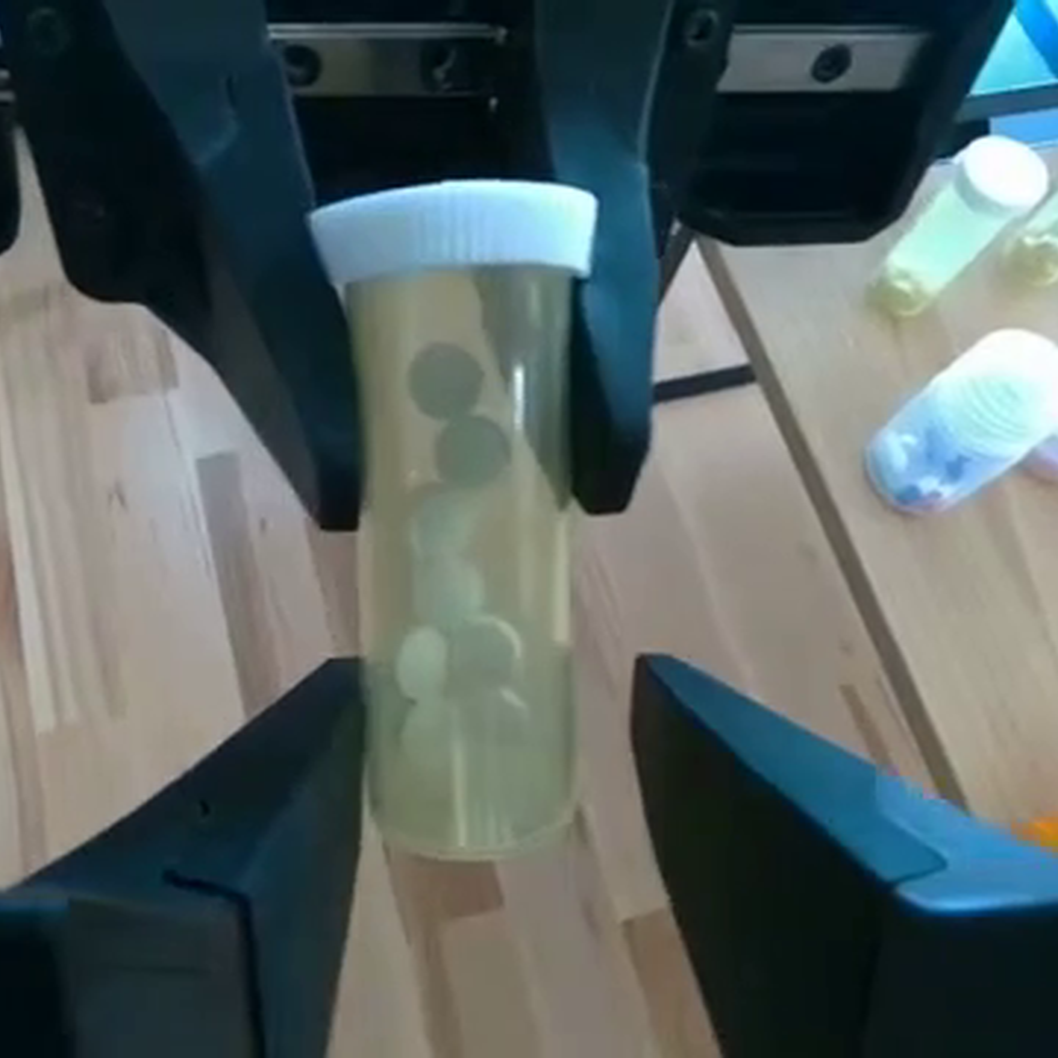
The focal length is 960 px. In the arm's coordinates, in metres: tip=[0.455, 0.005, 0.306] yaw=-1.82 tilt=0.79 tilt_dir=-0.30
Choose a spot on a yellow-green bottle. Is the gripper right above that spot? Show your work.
Yellow-green bottle: at (465, 559)
Where the gripper would land: (517, 689)
Error right in the picture ≈ -0.008 m
Error up in the picture ≈ 0.006 m
Picture right, in the arm's axes = (cos(yaw), sin(yaw)) = (cos(-1.82), sin(-1.82)) = (-0.247, -0.969)
Picture up, in the arm's axes = (-sin(yaw), cos(yaw)) = (0.969, -0.247)
Move = error right * picture right + error up * picture up = -0.008 * (-0.247, -0.969) + 0.006 * (0.969, -0.247) = (0.008, 0.006) m
Target = tip + move = (0.455, 0.005) + (0.008, 0.006) = (0.463, 0.011) m
Distance to move = sqrt(0.008^2 + 0.006^2) = 0.010 m
Lined up (within 0.02 m)? 0.010 < 0.02, so yes
